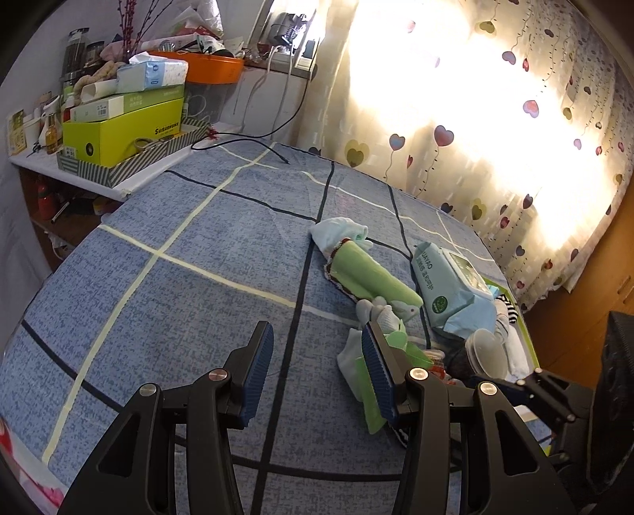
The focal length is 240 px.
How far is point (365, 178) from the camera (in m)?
0.58
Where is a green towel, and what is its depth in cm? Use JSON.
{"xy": [351, 267], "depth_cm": 25.7}
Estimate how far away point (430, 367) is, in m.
0.20
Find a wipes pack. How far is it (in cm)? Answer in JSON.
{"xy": [456, 296], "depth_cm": 26.7}
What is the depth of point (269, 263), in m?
0.28
